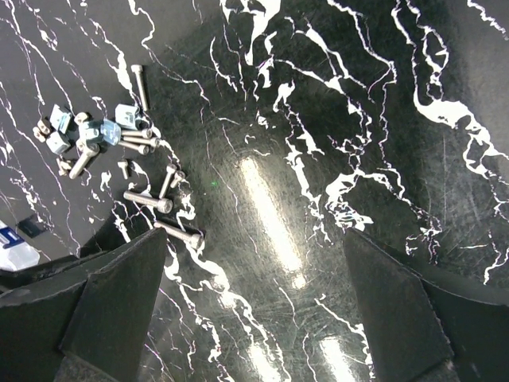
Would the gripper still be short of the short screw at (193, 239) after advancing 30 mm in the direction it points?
yes
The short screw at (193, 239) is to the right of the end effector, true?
no
